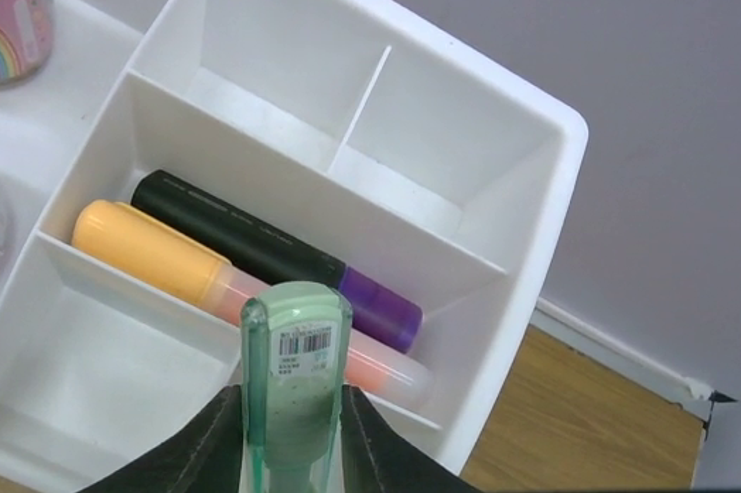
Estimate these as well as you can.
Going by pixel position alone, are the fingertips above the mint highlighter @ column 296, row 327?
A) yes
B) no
B
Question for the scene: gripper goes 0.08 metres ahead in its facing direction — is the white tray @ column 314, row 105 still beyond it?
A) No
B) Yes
B
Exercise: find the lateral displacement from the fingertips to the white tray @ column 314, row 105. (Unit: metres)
0.007 metres to the right.
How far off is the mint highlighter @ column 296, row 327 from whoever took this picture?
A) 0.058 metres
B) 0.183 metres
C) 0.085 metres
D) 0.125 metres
D
